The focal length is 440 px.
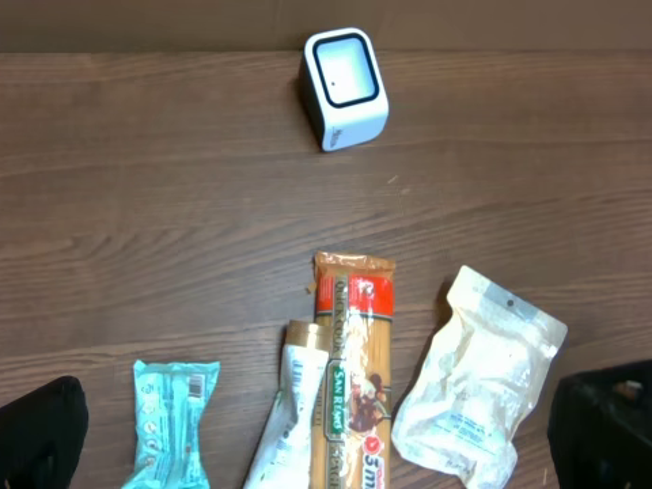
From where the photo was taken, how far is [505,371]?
510mm

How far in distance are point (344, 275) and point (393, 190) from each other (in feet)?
0.488

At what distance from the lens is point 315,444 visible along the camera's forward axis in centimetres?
44.3

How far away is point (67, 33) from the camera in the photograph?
54.0 cm

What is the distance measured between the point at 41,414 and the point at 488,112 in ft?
2.270

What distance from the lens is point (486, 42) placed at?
68.6 cm

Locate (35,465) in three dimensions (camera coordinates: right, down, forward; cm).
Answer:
(-5.4, 4.1, 7.9)

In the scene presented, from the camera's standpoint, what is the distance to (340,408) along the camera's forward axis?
0.454 metres

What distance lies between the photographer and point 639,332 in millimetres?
595

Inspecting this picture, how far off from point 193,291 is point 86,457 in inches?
7.56

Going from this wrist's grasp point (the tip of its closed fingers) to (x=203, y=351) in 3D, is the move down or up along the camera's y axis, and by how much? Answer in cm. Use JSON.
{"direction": "down", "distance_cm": 8.2}

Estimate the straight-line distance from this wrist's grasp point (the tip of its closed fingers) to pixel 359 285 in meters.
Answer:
0.409

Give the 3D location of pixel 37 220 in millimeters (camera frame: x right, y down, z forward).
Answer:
(-324, -27, 480)

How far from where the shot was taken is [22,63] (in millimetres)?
535

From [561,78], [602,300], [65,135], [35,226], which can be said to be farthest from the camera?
[561,78]

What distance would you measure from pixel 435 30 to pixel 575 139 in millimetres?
269

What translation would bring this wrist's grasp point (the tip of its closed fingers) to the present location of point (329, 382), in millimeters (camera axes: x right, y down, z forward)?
(8, 111, 367)

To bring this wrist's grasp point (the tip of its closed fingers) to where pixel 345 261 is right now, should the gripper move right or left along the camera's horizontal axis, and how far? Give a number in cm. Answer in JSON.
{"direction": "right", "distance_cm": 2.7}

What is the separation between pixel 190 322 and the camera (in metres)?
0.481

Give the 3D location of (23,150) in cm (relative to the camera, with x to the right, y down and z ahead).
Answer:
(-35.5, -11.1, 50.2)

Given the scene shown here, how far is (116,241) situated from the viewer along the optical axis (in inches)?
19.35

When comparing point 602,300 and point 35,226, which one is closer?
point 35,226

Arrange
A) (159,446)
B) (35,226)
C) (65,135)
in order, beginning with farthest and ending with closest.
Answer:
(65,135) → (35,226) → (159,446)

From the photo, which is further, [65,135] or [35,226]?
[65,135]

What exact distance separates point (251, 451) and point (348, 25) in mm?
548

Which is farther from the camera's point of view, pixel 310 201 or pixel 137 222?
pixel 310 201

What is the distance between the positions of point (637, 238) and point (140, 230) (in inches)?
26.67
